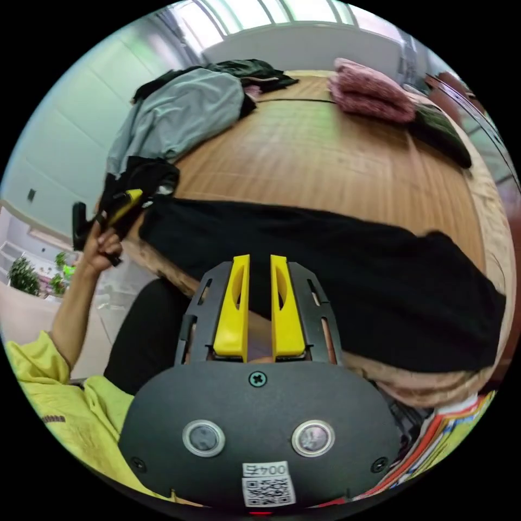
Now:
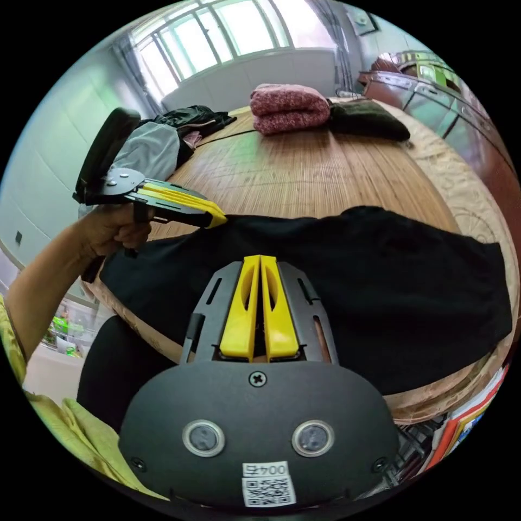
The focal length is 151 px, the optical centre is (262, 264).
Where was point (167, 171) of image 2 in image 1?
[226, 122]
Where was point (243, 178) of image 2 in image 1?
[337, 156]
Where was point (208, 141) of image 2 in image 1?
[272, 98]
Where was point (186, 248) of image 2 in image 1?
[288, 221]
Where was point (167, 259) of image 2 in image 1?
[259, 228]
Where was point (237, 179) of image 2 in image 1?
[330, 156]
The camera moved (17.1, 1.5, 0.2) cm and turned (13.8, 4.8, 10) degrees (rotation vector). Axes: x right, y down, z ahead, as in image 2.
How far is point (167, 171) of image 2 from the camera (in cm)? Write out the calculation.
Match in image 1: (226, 122)
Lens distortion: too large to triangulate
Estimated depth ≈ 55.5 cm
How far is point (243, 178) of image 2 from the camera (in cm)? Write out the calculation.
Match in image 1: (337, 156)
Lens distortion: too large to triangulate
Estimated depth ≈ 37.6 cm
